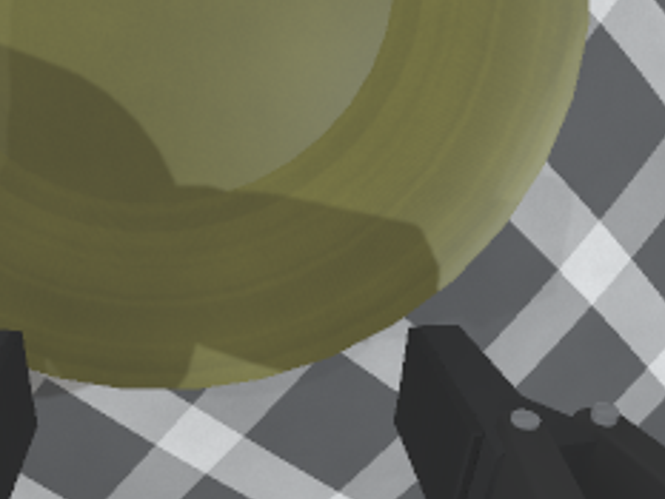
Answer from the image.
Work out how far the spot at (229, 255) is from the plate seen at (169, 29). In centimetres, please. Return JSON. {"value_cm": 4.8}
How far is the spot at (443, 121) located from the spot at (41, 229)? In centimetres, please. Return JSON. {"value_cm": 8.7}
How far from the camera would you say the plate seen at (169, 29) is? In centimetres, please. Return JSON. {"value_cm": 11.7}
